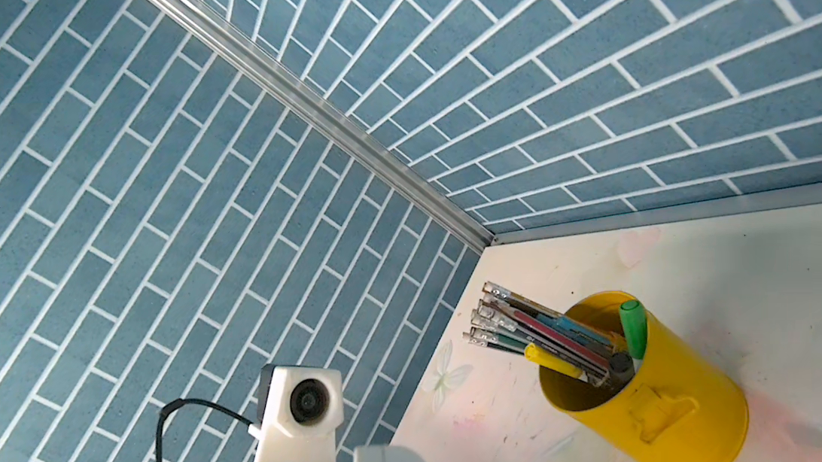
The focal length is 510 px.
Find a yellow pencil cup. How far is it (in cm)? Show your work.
Pixel: (675, 420)
Edge pixels: (612, 443), (691, 349)
Size in pixels = √((691 − 612)² + (443 − 349)²) = 123 px
Real size ≈ 8.1 cm
Distance from the camera = focal length × real size ÷ size in pixels = 510 × 8.1 ÷ 123 = 33.6 cm
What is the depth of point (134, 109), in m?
0.71
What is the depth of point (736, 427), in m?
0.36
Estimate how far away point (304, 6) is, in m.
0.60
